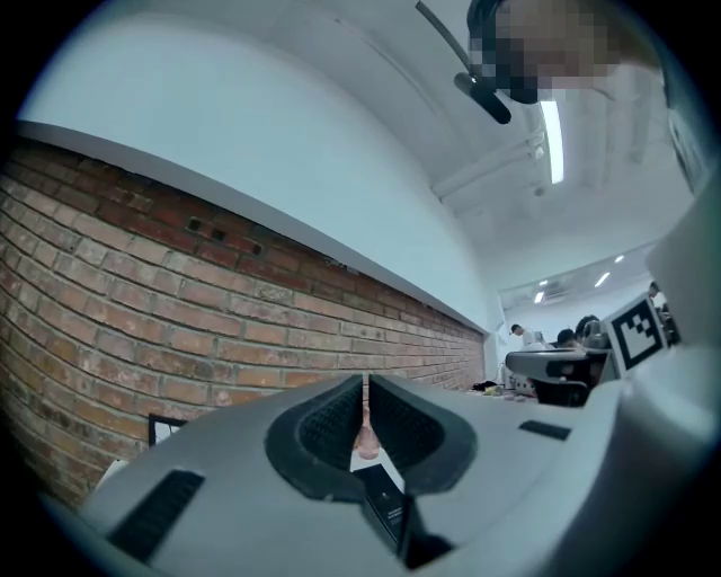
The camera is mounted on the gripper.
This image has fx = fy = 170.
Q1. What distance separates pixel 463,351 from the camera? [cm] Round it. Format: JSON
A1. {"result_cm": 149}

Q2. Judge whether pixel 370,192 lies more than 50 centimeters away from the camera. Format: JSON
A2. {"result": true}

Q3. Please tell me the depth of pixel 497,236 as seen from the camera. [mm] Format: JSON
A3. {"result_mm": 2685}

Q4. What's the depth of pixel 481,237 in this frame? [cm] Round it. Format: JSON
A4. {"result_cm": 272}

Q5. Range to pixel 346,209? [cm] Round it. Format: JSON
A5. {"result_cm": 57}

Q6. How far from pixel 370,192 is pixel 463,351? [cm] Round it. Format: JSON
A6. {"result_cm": 163}

